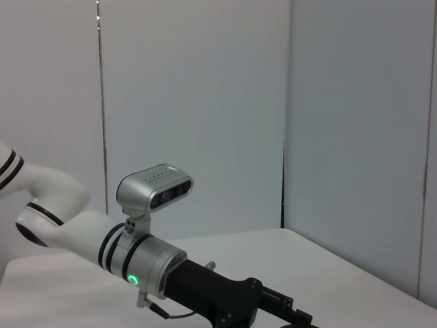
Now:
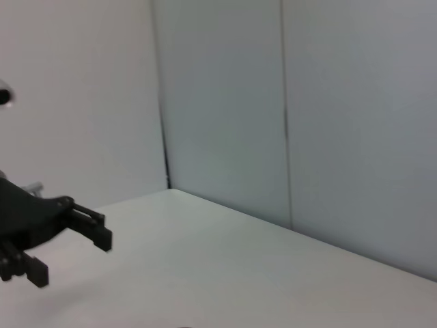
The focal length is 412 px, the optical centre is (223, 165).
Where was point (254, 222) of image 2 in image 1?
[375, 283]
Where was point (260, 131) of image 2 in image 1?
[395, 188]
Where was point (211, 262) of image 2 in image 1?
[328, 318]
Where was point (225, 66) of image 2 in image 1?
[364, 116]
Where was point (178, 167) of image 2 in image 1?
[296, 208]
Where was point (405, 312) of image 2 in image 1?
out of view
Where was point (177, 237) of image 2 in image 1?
[292, 283]
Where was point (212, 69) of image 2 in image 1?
[348, 117]
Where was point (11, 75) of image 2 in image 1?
[163, 106]
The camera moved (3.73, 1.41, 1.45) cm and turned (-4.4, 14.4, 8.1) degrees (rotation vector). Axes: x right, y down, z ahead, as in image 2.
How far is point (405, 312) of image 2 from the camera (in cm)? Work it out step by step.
Match in image 1: out of view, so can't triangulate
Depth ≈ 44.1 cm
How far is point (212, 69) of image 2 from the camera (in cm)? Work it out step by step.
Match in image 1: (348, 117)
Lens distortion: small
With the camera's turn undone = (348, 117) rotated by (4.4, -14.4, -8.1) degrees = (232, 78)
Parallax in x = 232 − 212 = 20 px
Pixels from centre = 232 − 223 = 9 px
Depth = (focal length × move right − pixels from centre × move ahead) / parallax = (412 × 3.73 − 9 × 1.45) / 20 = (1536.76 − 13.05) / 20 = 1523.71 / 20 = 76.2 cm
